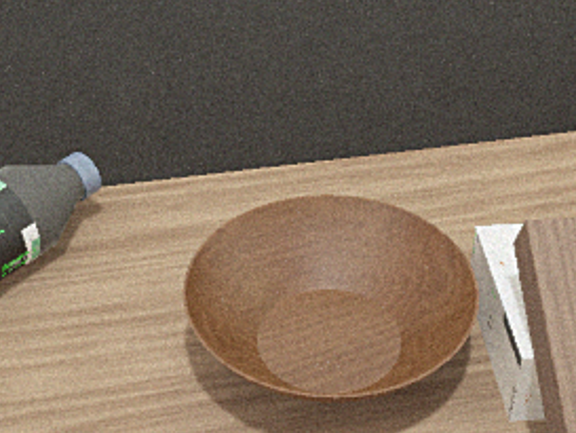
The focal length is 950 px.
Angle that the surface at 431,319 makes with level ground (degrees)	45°
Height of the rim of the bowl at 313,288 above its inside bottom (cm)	4.3 cm
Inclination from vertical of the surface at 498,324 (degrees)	2°
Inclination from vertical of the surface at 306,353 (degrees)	90°
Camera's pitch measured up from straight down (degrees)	52°
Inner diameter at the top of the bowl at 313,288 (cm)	15.9 cm
